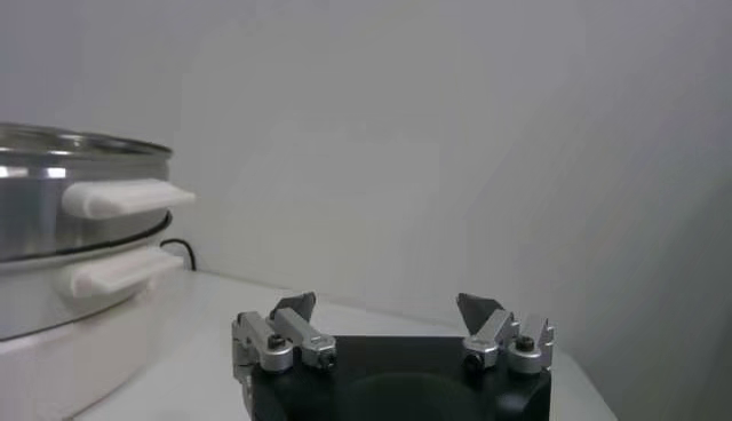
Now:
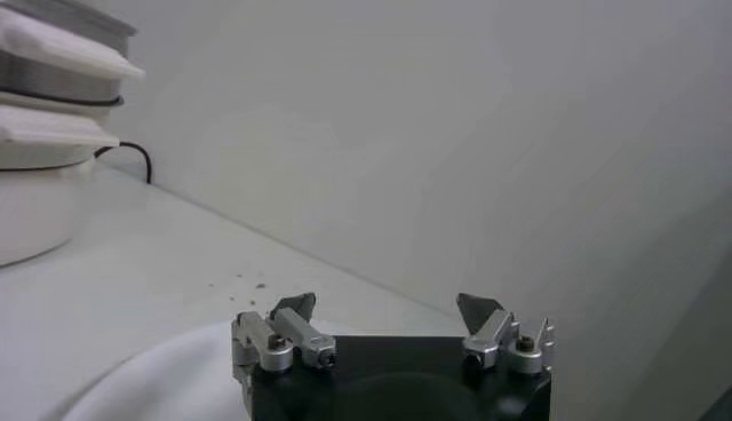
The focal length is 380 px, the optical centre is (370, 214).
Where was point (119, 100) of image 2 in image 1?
[168, 216]
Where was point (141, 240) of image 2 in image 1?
[206, 335]
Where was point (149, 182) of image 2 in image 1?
[194, 269]
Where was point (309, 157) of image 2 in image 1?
[337, 215]
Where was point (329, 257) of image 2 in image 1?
[377, 305]
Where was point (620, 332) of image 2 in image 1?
[679, 320]
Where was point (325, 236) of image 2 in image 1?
[368, 286]
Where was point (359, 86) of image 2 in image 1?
[371, 140]
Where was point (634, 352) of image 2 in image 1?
[698, 338]
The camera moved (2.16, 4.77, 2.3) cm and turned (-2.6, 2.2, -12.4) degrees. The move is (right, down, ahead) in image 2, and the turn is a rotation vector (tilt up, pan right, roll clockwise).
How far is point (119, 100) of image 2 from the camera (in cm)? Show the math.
Same point in image 1: (168, 216)
Lens distortion: small
With the camera's turn undone = (168, 216) rotated by (2.6, -2.2, 12.4) degrees = (155, 153)
Shift in y = 153 − 100 = 53 px
Pixels from centre = 153 − 214 = -61 px
Depth = (focal length × move down − pixels from centre × move ahead) ÷ shift = (380 × 4.77 − (-61) × 2.3) ÷ 53 = (1812.6 − (-140.3)) ÷ 53 = 1952.9 ÷ 53 = 36.8 cm
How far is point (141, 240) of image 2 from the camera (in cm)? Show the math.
Same point in image 1: (206, 335)
Lens distortion: small
With the camera's turn undone = (206, 335) rotated by (2.6, -2.2, 12.4) degrees = (170, 279)
Shift in y = 279 − 240 = 39 px
Pixels from centre = 279 − 214 = 65 px
Depth = (focal length × move down − pixels from centre × move ahead) ÷ shift = (380 × 4.77 − 65 × 2.3) ÷ 39 = (1812.6 − 149.5) ÷ 39 = 1663.1 ÷ 39 = 42.6 cm
